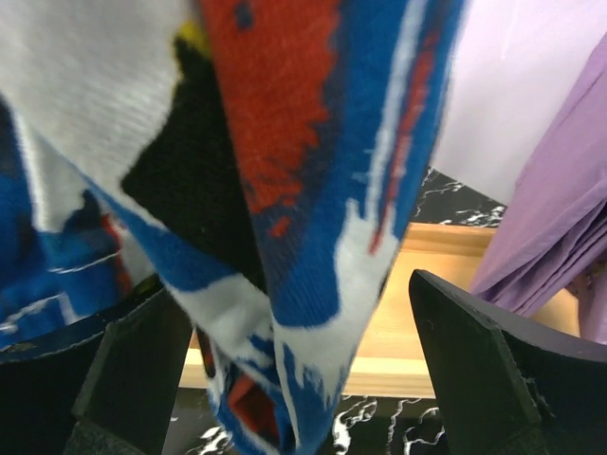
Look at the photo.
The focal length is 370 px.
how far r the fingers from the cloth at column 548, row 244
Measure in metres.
Roughly 0.201 m
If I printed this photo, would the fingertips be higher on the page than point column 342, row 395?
Yes
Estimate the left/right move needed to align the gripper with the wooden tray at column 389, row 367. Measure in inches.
3.3 in to the right
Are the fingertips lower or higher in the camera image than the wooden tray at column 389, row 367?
Higher
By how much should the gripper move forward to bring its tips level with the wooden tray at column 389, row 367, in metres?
Roughly 0.052 m
